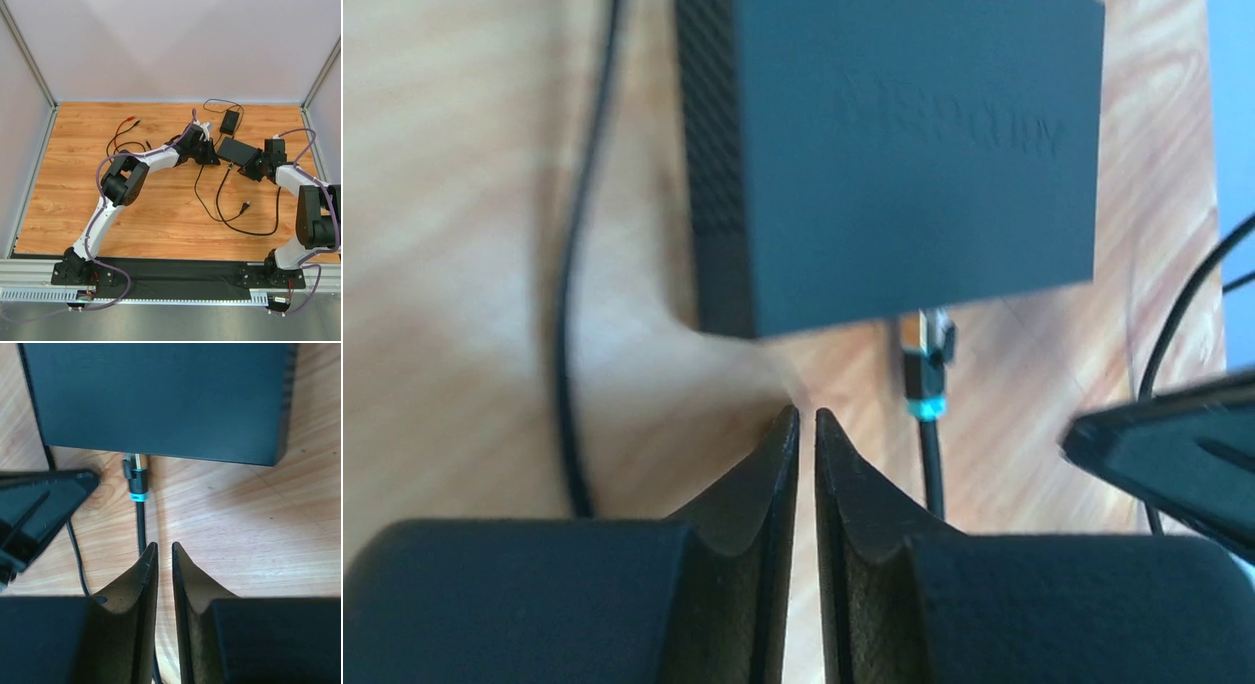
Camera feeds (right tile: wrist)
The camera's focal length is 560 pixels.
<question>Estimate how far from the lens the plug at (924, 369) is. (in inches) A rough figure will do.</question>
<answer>The depth is 7 inches.</answer>
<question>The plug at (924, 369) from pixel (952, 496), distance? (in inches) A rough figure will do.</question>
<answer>About 3 inches, straight-line.</answer>
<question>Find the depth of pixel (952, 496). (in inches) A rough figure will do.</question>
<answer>About 8 inches from the camera.</answer>
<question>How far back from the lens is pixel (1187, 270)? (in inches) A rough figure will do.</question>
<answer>Pixel (1187, 270) sits about 14 inches away.</answer>
